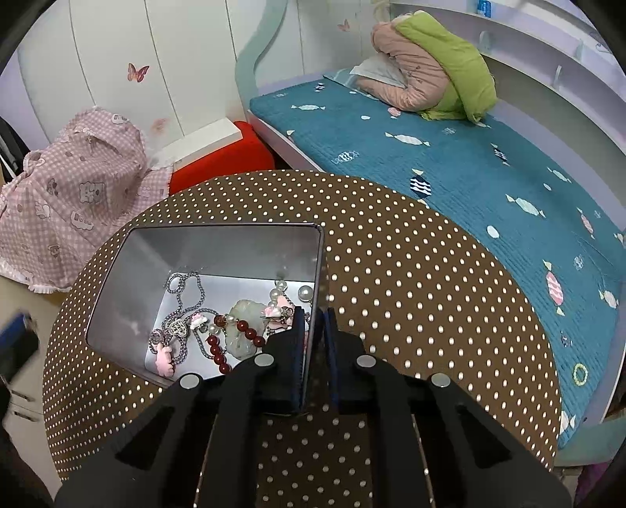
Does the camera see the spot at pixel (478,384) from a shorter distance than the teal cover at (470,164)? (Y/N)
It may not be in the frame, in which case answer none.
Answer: Y
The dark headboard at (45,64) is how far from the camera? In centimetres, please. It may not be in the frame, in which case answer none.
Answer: none
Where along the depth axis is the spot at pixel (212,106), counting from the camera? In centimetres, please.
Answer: 108.3 centimetres
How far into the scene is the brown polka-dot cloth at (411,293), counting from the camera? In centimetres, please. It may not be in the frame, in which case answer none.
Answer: 17.0 centimetres
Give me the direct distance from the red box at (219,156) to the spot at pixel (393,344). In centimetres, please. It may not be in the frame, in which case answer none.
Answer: 111.4 centimetres
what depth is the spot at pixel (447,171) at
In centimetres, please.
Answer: 67.1 centimetres
